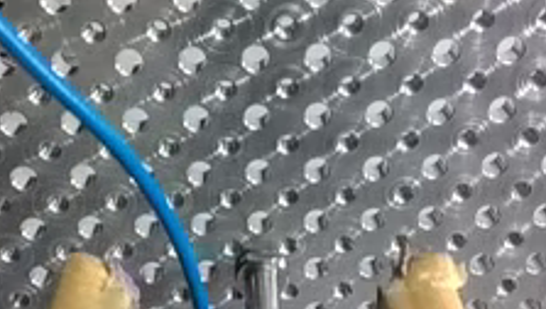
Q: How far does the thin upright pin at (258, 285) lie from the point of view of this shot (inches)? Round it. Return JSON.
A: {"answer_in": 10}
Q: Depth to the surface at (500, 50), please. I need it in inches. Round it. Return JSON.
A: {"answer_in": 9}
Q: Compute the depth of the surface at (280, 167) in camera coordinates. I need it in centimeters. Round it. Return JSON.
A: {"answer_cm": 25}
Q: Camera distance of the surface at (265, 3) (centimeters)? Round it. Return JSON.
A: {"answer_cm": 23}
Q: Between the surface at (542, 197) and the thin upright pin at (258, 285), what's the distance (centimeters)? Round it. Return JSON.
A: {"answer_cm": 10}
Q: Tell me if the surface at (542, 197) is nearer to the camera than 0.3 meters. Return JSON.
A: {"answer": true}
